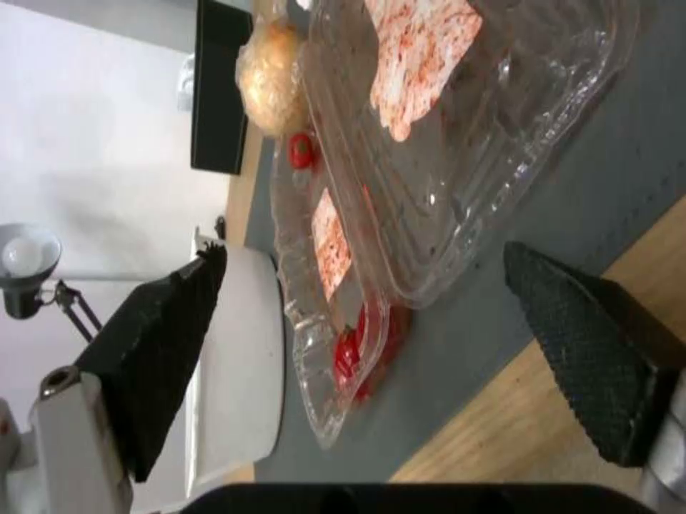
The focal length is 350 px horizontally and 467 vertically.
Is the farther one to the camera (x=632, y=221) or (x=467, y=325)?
(x=467, y=325)

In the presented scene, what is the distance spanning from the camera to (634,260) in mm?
99

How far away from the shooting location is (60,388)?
0.231ft

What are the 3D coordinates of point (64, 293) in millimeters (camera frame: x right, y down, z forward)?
(-627, 68, 770)

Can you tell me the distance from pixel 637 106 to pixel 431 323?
10.1cm

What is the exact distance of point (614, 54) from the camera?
103 mm

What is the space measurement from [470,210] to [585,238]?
0.150ft

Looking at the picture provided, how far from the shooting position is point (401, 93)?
172mm

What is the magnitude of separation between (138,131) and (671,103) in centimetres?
91.4

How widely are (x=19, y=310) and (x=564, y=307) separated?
952mm

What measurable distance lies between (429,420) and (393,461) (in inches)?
1.59

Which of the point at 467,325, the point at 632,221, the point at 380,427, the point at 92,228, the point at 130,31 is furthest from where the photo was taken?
the point at 92,228

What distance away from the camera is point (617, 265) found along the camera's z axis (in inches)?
4.02

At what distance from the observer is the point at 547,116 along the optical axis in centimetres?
11.9

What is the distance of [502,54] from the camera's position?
0.133 metres

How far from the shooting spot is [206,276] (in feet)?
0.374

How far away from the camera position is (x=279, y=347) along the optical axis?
1.222ft

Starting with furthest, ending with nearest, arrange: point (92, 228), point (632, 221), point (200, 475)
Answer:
point (92, 228) → point (200, 475) → point (632, 221)

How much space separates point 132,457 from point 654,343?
4.59 inches

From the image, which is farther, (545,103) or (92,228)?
(92,228)

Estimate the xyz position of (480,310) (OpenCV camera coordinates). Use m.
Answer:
(0.057, 0.018, 0.145)

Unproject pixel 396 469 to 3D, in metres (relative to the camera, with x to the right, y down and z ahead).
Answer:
(0.029, 0.091, 0.195)

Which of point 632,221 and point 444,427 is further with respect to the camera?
point 444,427
